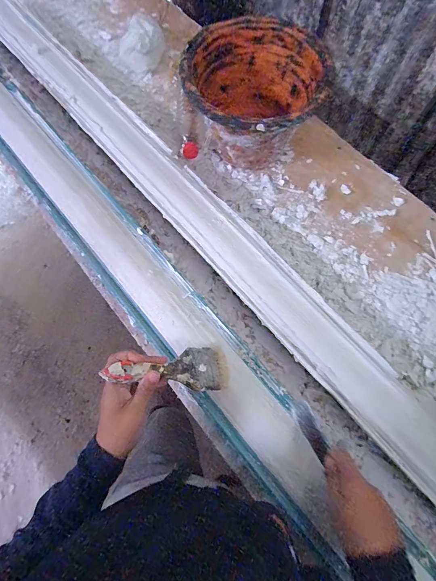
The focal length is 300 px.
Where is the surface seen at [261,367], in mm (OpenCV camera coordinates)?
(65, 117, 456)

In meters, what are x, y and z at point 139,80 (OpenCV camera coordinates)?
(-0.185, -0.495, 0.712)

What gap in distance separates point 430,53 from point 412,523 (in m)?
1.073

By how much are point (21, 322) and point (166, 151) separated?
1.151m

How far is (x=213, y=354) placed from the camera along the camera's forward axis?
16.95 inches

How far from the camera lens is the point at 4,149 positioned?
607 mm

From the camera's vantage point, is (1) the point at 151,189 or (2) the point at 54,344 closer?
(1) the point at 151,189

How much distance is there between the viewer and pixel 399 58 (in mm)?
903

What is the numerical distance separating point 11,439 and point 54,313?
1.725 feet

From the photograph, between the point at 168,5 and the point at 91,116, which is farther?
the point at 168,5

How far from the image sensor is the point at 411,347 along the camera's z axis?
0.503 m

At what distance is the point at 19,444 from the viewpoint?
3.973 feet

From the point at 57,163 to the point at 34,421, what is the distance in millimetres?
1121

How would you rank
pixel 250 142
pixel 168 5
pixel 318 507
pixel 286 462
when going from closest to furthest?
pixel 318 507
pixel 286 462
pixel 250 142
pixel 168 5

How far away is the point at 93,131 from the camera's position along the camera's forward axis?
2.005 ft

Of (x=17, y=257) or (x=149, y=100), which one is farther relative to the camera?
(x=17, y=257)

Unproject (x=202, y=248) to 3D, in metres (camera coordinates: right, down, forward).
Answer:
(-0.027, -0.072, 0.520)

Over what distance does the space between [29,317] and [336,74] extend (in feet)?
5.135

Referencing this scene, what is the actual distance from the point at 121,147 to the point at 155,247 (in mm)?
233

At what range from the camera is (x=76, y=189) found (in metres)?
0.548

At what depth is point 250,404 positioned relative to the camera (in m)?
0.447

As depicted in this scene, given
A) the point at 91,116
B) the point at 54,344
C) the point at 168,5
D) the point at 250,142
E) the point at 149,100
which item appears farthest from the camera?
the point at 54,344

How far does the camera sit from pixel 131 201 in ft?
2.043
